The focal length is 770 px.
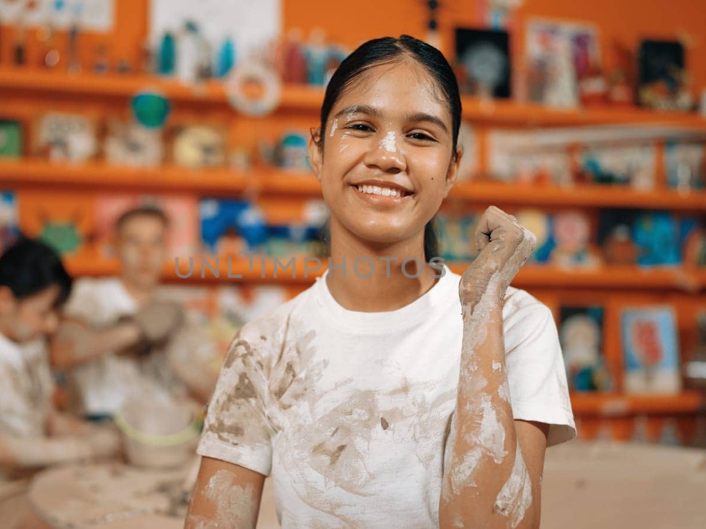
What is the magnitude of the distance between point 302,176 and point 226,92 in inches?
18.8

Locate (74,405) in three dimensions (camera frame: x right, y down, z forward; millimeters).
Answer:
(-1024, 521, 2765)

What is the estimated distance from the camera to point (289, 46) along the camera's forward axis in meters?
3.37

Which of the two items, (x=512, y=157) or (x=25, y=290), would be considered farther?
(x=512, y=157)

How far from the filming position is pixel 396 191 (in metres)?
0.93

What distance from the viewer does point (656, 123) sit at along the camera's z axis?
3.73m

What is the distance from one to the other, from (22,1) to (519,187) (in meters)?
2.33

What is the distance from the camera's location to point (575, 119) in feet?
12.0

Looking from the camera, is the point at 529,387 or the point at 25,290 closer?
the point at 529,387

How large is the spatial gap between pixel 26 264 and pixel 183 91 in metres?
1.30

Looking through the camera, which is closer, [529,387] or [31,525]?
[529,387]

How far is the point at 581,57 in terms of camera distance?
12.7ft

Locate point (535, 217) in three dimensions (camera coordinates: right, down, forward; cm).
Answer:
(87, -23, 375)

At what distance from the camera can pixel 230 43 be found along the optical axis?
3.26 meters

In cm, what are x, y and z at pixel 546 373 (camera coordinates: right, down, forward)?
(22, 13, 89)

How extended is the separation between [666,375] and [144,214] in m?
2.58

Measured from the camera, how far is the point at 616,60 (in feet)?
13.0

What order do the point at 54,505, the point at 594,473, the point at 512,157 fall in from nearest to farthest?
the point at 54,505, the point at 594,473, the point at 512,157

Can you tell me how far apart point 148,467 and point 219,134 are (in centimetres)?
192

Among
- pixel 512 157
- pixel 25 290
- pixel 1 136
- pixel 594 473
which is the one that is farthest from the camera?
pixel 512 157

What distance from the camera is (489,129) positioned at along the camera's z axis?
3712 millimetres

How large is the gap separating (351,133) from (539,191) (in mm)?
2737

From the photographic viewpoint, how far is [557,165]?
3.76 metres
